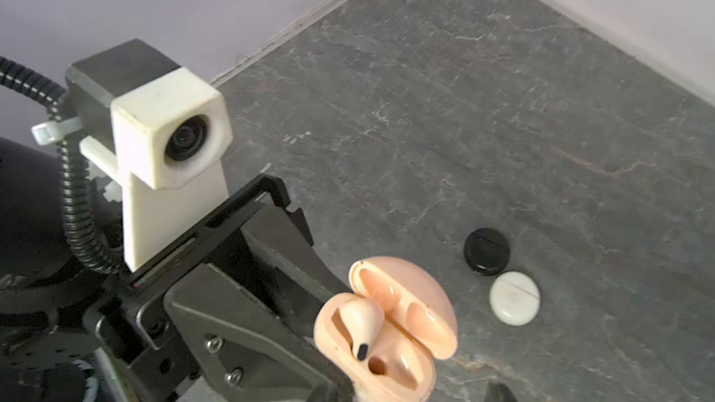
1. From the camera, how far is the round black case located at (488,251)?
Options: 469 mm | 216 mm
469 mm
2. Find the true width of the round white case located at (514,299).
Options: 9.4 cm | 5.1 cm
5.1 cm
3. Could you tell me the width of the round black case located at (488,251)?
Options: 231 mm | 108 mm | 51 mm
51 mm
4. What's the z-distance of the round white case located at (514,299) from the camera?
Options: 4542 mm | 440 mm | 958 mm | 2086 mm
440 mm
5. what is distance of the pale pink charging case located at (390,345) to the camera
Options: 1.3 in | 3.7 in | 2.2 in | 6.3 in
6.3 in
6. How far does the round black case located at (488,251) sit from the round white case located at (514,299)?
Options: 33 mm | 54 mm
54 mm
